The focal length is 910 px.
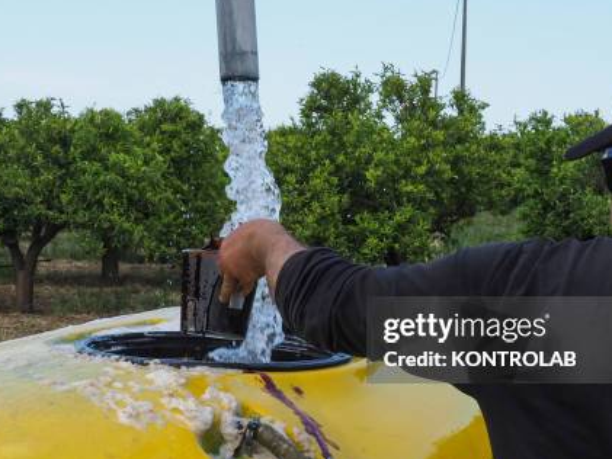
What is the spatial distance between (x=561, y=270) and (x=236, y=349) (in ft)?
5.13

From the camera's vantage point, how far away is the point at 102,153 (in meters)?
14.2

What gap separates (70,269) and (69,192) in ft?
21.9

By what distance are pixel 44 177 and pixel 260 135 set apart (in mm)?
11333

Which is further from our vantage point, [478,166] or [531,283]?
[478,166]

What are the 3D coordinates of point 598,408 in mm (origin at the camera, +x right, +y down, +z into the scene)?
(421, 259, 1314)

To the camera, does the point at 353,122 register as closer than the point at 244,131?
No

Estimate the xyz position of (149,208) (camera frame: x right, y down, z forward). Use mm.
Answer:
(-2529, -340, 14579)

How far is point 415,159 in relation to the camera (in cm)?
1445

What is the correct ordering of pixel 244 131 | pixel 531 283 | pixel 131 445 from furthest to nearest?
pixel 244 131 → pixel 131 445 → pixel 531 283

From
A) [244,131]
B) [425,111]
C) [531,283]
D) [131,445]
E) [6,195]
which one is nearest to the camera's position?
[531,283]

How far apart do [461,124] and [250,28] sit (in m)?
13.3

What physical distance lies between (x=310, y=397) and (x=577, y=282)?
1.10 metres

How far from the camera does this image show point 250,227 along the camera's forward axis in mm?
1734

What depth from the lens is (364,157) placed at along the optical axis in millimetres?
14077

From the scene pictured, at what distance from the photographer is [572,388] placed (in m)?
1.34

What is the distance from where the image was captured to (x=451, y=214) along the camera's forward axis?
15656 millimetres

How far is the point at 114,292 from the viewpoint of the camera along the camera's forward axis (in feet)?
53.3

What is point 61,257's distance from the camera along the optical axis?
2251 centimetres

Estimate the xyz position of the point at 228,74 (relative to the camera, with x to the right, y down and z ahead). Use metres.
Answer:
(-0.23, -0.45, 2.67)

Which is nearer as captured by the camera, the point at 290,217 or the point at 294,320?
the point at 294,320

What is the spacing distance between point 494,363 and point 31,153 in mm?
13183

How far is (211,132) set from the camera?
1757 centimetres
